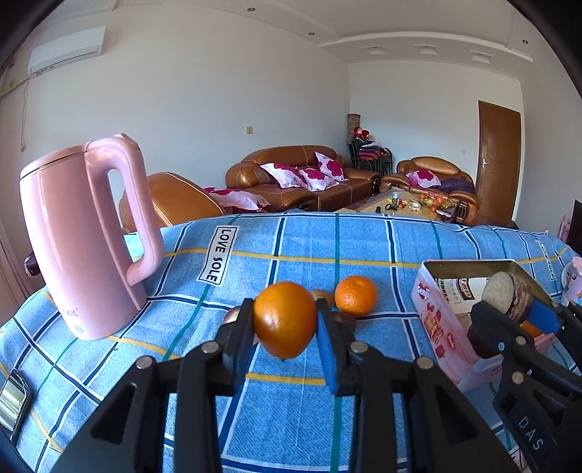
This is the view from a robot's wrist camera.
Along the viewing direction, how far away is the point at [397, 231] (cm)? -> 29.3 cm
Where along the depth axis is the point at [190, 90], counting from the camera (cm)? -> 172.4 cm
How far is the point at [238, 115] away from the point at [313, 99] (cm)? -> 153.2 cm
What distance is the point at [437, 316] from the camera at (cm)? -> 17.3 cm
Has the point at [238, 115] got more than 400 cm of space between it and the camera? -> no
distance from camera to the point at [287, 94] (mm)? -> 2635 mm
